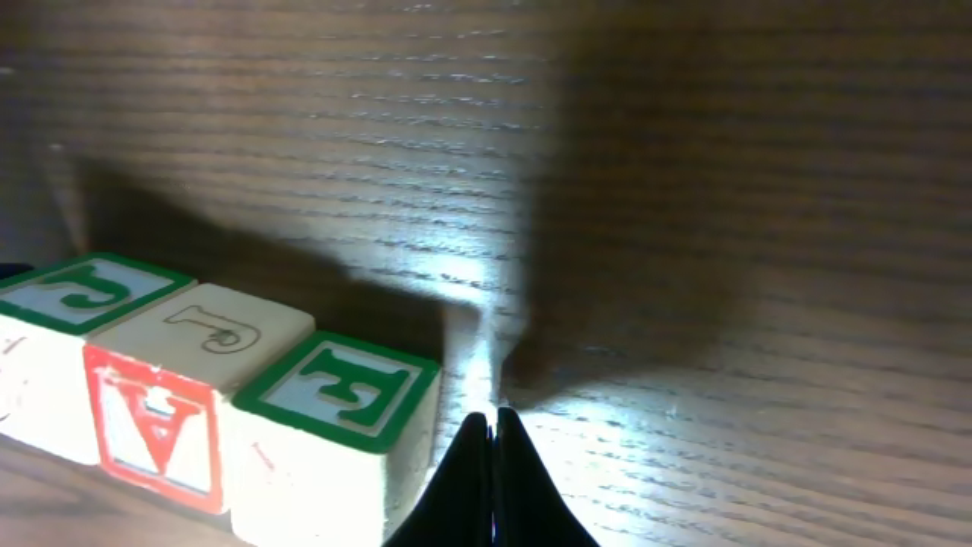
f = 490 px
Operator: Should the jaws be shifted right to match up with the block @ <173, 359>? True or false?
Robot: false
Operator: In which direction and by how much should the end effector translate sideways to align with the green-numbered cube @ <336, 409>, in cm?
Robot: 2.5 centimetres left
